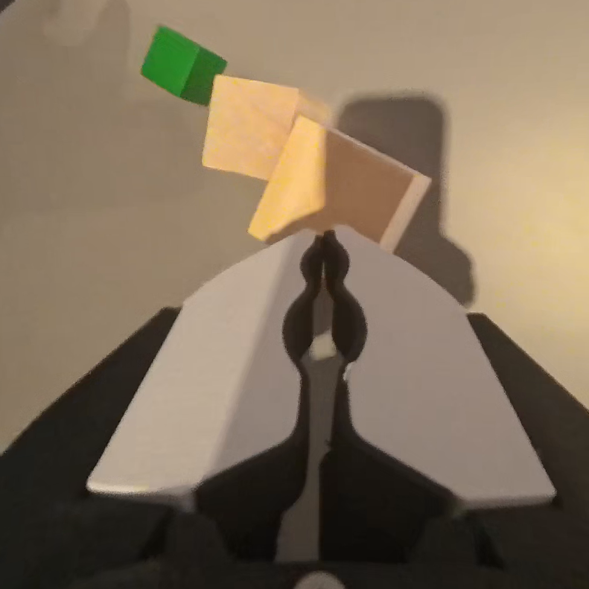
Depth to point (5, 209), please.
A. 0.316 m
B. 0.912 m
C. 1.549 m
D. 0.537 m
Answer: A
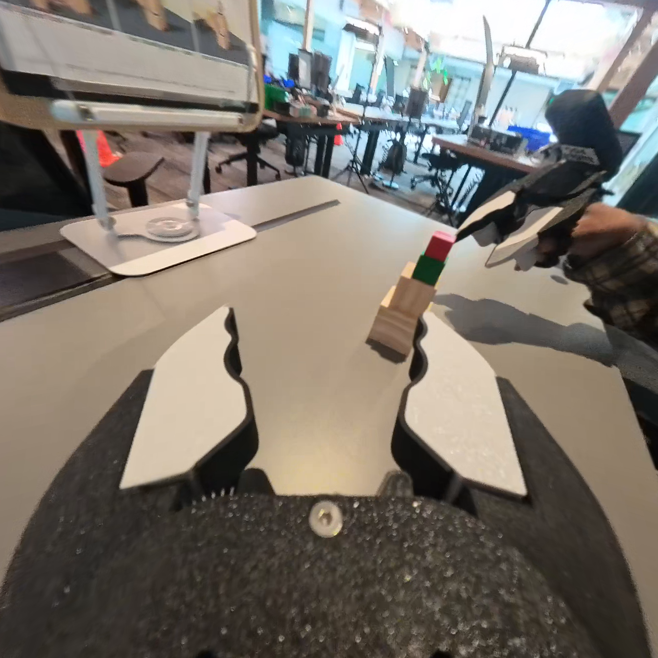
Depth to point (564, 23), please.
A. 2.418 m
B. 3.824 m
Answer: B
